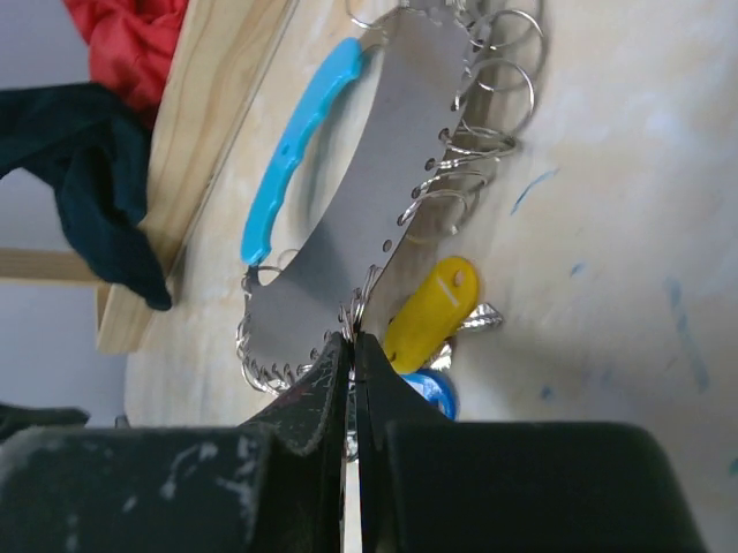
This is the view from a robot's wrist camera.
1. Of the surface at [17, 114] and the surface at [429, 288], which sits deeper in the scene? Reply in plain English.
Given the surface at [17, 114] and the surface at [429, 288], the farther one from the lens is the surface at [17, 114].
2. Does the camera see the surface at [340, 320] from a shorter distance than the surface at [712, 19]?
no
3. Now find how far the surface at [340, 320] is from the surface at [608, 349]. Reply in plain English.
The distance separating the surface at [608, 349] and the surface at [340, 320] is roughly 87 millimetres.
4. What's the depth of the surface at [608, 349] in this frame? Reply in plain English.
The surface at [608, 349] is at a depth of 112 millimetres.
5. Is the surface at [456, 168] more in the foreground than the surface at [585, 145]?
no
